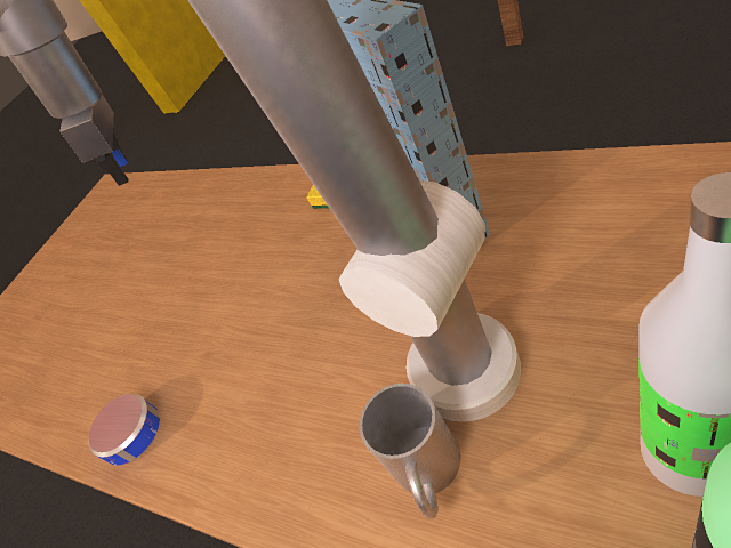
Q1. So is the can near x=123, y=429 further from the camera than 2000mm, would you say?
A: Yes B: No
A1. B

Q2. So is the spot at pixel x=218, y=365 further from the camera than 2000mm, would you say?
A: No B: Yes
A2. A

Q3. So is the mug near x=402, y=430 further from the camera than 300mm, would you say?
A: Yes B: No
A3. A

Q4. So is the spot at pixel x=127, y=396 further from the camera than 300mm, would you say?
A: No B: Yes
A4. B

Q5. So is the spot at pixel x=117, y=492 further from the camera than 1000mm, would you say?
A: Yes B: No
A5. B

Q6. So is the spot at pixel x=703, y=298 further from the camera than 200mm, would you say?
A: No B: Yes
A6. B

